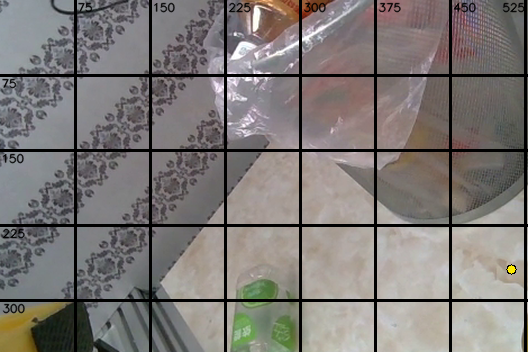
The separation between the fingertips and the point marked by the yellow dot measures 37 centimetres.
